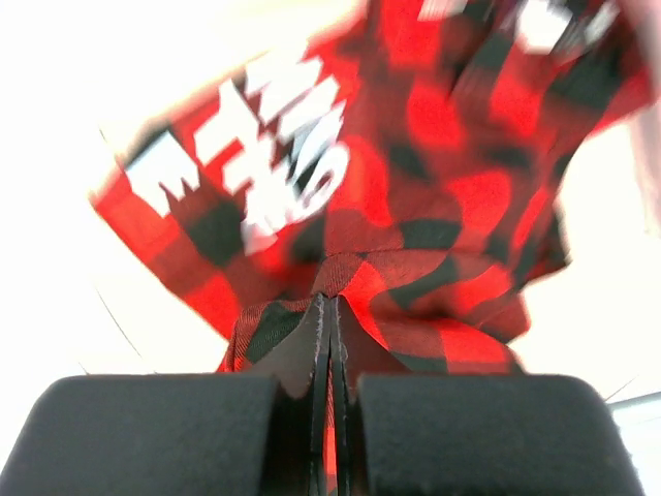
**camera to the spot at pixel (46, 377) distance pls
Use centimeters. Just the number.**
31.3

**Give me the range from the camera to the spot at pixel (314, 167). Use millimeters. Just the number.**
275

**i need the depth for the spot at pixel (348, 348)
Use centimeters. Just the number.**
9.4

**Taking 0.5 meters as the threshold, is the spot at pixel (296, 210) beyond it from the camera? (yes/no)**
no

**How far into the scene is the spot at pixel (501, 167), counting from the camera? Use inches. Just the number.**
11.3

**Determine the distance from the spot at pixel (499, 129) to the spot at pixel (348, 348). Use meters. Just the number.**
0.245

